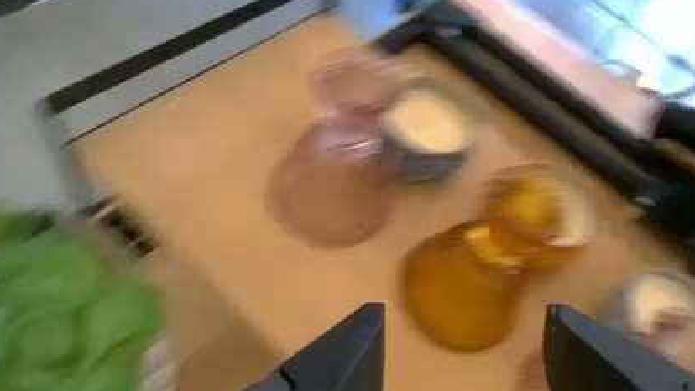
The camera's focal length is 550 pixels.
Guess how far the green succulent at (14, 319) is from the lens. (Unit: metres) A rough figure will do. 0.24 m
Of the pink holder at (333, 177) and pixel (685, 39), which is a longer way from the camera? pixel (685, 39)
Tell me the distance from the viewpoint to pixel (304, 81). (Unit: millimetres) 365 mm
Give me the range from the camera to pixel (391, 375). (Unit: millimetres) 264 mm
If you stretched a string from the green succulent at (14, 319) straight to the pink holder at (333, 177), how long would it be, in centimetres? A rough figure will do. 15 cm
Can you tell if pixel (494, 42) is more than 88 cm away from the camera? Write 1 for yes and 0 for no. 0
